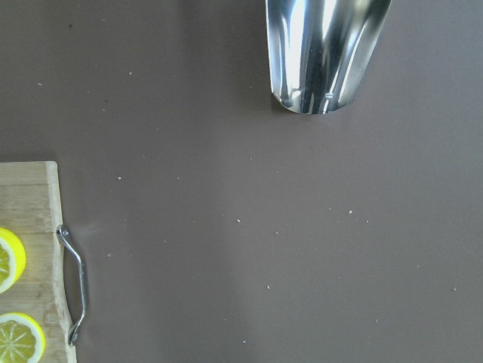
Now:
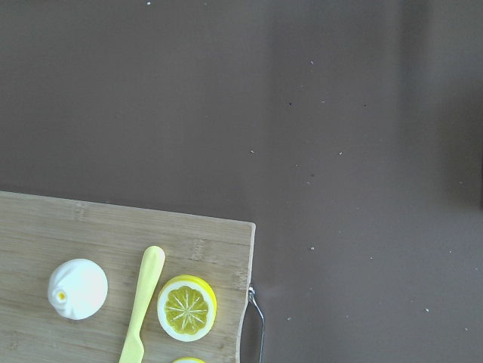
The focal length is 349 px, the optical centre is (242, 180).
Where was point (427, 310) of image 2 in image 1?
[238, 221]
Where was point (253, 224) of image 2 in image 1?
[52, 162]
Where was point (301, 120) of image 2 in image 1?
[84, 43]
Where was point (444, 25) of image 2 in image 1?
out of view
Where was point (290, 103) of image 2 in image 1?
[71, 26]
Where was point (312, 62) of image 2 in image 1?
out of view
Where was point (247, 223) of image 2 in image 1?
[42, 162]
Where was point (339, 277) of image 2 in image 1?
[151, 204]
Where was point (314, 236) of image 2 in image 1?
[119, 165]
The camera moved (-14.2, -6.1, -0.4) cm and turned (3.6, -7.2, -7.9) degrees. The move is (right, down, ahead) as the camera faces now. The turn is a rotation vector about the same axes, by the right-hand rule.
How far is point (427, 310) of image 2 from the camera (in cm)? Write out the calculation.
Same point in image 1: (238, 221)
Lens distortion: small
With the camera's turn undone = (238, 221) rotated by (-3.6, 7.2, 7.9) degrees = (275, 246)
Disparity in x = 275 - 427 = -152 px
Pixels from centre = 275 - 242 = 33 px
Depth = (focal length · move right - pixels from centre · move ahead) / disparity = (349 · (-14.2) - 33 · (-0.4)) / (-152) = (-4955.8 - (-13.2)) / (-152) = -4942.6 / (-152) = 32.5 cm
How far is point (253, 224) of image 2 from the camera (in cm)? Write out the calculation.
Same point in image 1: (52, 162)
Lens distortion: small
With the camera's turn undone = (52, 162) rotated by (-3.6, 7.2, 7.9) degrees = (108, 163)
Disparity in x = 108 - 253 = -145 px
Pixels from centre = 108 - 242 = -134 px
Depth = (focal length · move right - pixels from centre · move ahead) / disparity = (349 · (-14.2) - (-134) · (-0.4)) / (-145) = (-4955.8 - 53.6) / (-145) = -5009.4 / (-145) = 34.5 cm
